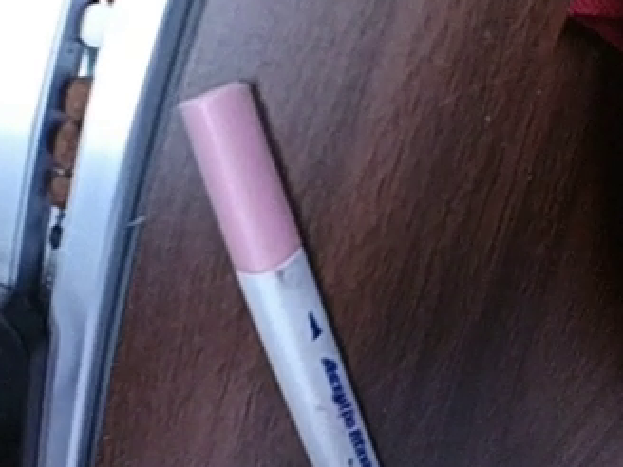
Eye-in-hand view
Between the point at 591,86 and the point at 48,272, the one closer to the camera is the point at 591,86.
Between the point at 409,439 and the point at 477,57, the one closer to the camera is the point at 477,57.
In this image, the depth of the pink-capped marker at 299,346 is roughly eleven centimetres.
